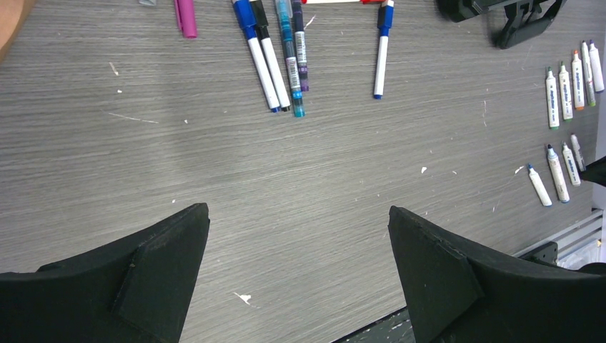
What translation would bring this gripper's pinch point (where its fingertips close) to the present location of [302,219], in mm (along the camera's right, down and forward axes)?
(2, 33, 194)

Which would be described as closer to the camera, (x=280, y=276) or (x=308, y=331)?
(x=280, y=276)

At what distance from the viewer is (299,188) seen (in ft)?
1.105

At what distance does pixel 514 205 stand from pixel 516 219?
29 mm

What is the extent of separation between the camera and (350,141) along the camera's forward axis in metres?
0.360

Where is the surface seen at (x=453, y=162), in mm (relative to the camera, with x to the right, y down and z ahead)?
(219, -16, 447)

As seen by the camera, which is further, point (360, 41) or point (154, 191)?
point (360, 41)

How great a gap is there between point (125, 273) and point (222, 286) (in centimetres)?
25.1

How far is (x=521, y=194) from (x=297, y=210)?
438mm

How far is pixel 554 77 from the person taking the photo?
541 mm

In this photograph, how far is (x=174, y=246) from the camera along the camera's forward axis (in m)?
0.108

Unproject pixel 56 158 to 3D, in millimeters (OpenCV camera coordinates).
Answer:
(-191, -12, 237)

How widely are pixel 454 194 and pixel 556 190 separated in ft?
0.976

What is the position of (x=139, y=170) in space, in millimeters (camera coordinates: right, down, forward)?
(-140, -3, 264)

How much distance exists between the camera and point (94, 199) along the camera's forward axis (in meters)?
0.252

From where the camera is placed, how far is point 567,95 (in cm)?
55.4

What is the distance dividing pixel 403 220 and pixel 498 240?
503 mm

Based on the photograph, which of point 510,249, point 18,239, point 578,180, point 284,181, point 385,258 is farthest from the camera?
point 578,180

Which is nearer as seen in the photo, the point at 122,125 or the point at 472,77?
the point at 122,125

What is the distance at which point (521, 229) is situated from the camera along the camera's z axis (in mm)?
552

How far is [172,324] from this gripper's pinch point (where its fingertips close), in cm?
7.0

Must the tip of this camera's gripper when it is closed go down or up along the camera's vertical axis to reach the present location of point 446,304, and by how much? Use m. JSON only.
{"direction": "down", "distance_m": 0.020}

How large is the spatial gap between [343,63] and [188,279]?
11.44 inches

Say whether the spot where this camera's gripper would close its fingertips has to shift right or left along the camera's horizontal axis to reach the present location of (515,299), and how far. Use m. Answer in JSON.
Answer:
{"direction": "right", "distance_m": 0.045}

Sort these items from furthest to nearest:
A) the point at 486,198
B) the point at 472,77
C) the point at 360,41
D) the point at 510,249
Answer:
the point at 510,249, the point at 486,198, the point at 472,77, the point at 360,41

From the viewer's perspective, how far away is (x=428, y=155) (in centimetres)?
42.2

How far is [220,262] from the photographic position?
0.307 metres
